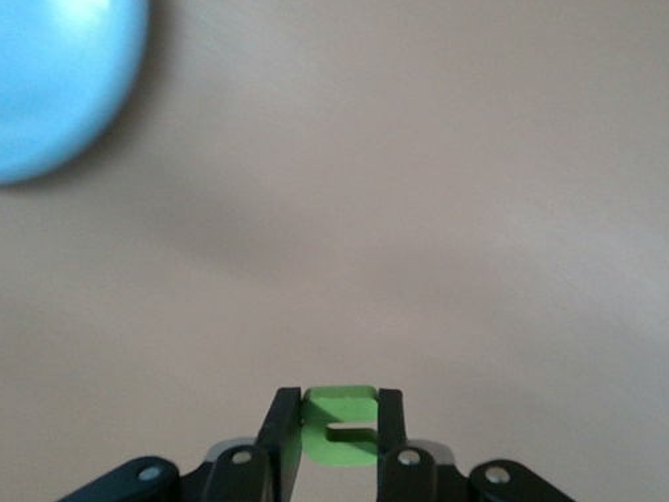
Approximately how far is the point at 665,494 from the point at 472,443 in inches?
4.90

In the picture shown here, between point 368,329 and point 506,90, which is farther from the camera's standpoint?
point 368,329

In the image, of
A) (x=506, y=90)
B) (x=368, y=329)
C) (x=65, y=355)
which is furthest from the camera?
(x=65, y=355)

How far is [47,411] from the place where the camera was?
0.330m

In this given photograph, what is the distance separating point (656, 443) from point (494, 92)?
23.1cm

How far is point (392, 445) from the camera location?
126 mm

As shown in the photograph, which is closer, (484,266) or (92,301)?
(484,266)

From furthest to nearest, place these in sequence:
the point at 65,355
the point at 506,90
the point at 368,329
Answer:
1. the point at 65,355
2. the point at 368,329
3. the point at 506,90

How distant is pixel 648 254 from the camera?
27.9 cm

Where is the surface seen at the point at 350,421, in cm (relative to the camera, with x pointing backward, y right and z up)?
(-15.5, 0.5, -5.1)

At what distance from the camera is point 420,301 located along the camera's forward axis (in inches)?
11.68

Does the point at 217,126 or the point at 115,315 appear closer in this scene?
the point at 217,126

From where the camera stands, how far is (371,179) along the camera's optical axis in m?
0.288

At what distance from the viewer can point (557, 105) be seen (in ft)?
0.891

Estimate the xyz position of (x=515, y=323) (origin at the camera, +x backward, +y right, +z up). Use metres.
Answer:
(-0.293, 0.106, -0.043)

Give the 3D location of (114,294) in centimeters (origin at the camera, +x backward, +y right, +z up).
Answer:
(-31.3, -13.0, -2.6)

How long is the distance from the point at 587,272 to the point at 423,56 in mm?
153

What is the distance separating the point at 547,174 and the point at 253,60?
17.4cm

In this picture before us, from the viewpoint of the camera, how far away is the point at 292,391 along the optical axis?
0.161m

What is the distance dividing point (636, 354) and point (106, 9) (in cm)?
35.1

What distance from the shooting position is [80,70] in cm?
28.3

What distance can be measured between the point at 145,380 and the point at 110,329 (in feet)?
0.123

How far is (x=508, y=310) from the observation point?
29.3 centimetres
